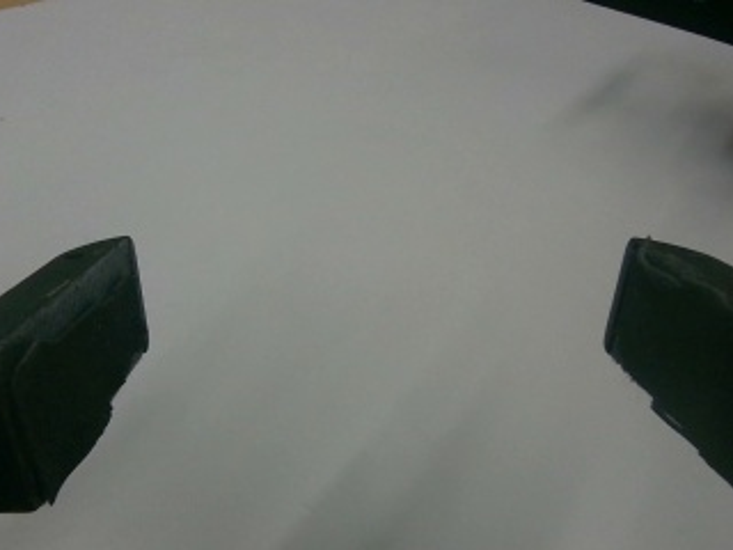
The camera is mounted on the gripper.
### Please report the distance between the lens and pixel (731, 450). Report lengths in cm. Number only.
7.2

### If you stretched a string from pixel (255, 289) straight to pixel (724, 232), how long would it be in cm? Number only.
24.4

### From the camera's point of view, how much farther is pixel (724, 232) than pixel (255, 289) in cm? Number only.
7.0

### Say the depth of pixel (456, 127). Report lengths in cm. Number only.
32.1

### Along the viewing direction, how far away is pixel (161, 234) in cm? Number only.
21.5

